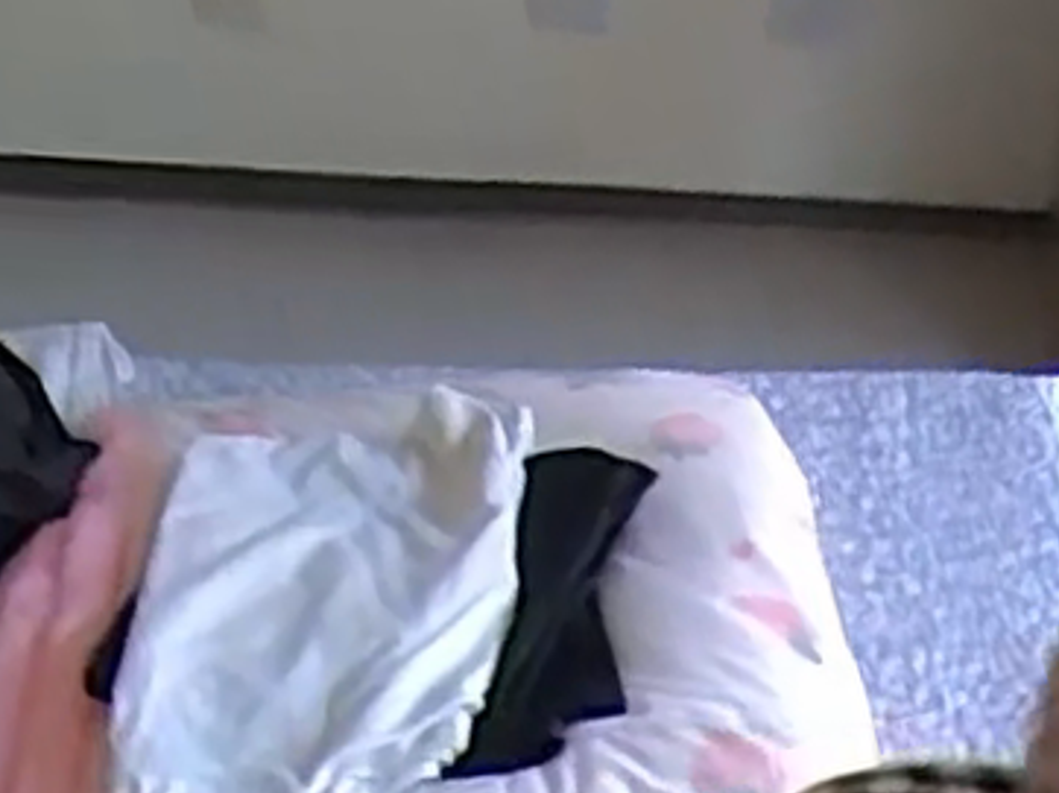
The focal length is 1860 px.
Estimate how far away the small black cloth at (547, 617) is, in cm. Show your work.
Endpoints: (601, 449), (514, 771)
True size ≈ 18.8 cm
Size in pixels = √((601 - 514)² + (771 - 449)²) = 334 px
Depth = focal length · true size / size in pixels = 1860 · 18.8 / 334 = 104.7 cm
